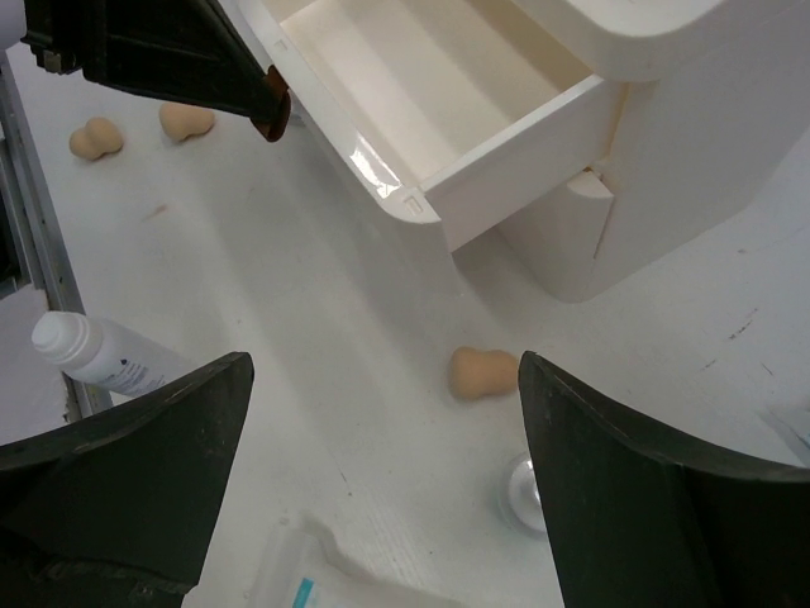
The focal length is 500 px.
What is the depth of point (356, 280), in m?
0.444
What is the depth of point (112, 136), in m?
0.547
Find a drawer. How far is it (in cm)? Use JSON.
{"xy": [460, 113], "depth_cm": 28.8}
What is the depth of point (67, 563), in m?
0.071
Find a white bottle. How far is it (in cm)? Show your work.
Pixel: (96, 351)
Endpoints: (99, 386), (122, 327)
Apparent size = sqrt((122 - 99)^2 + (386 - 327)^2) = 63 px
Actual size ≈ 4.1 cm
Depth = focal length * actual size / apparent size = 500 * 4.1 / 63 = 32.5 cm
